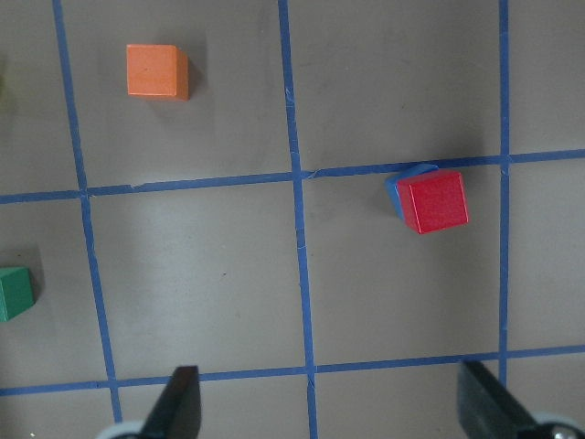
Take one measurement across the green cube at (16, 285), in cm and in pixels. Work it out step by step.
Actual span ~ 5.3 cm
Opposite edges: (16, 267), (16, 315)
Span in the image = 315 - 267 = 48 px
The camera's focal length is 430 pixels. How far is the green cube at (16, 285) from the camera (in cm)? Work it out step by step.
Depth = focal length * actual span / span in the image = 430 * 5.3 / 48 = 47.5 cm
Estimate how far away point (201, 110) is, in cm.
47.2
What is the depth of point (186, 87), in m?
0.46
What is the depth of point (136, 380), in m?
0.52
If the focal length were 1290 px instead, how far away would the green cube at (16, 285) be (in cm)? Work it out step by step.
Depth = focal length * actual span / span in the image = 1290 * 5.3 / 48 = 142.4 cm
